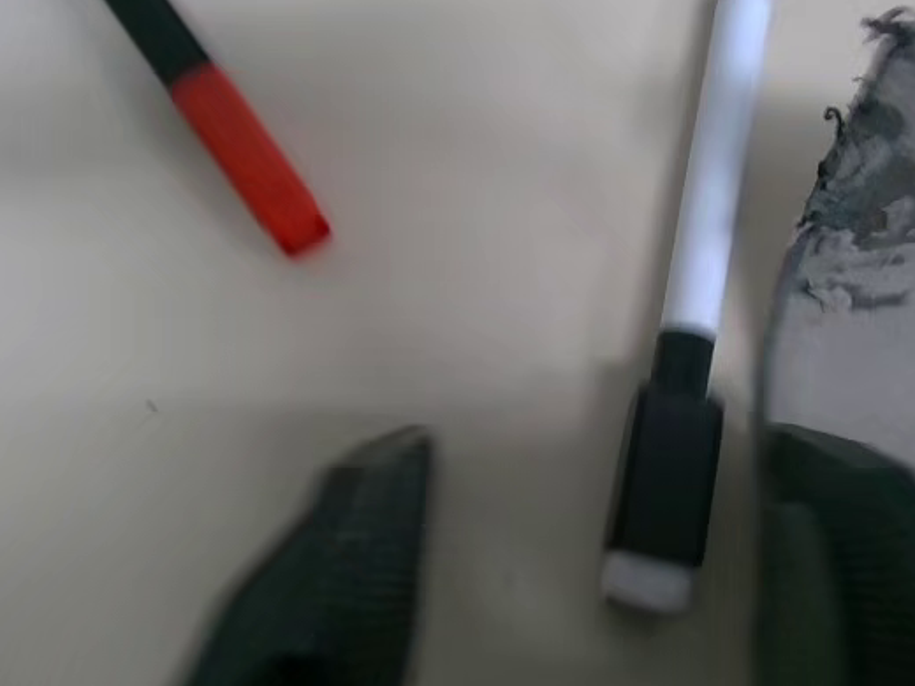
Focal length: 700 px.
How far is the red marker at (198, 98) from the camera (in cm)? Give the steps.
True span ≈ 1.1 cm
Endpoints: (179, 113), (227, 78)
Span in pixels = √((227 - 179)² + (113 - 78)²) = 59 px
Distance from the camera = focal length · true span / span in pixels = 700 · 1.1 / 59 = 13.1 cm
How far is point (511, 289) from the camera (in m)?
0.12
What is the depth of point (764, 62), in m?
0.13
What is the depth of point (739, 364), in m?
0.11
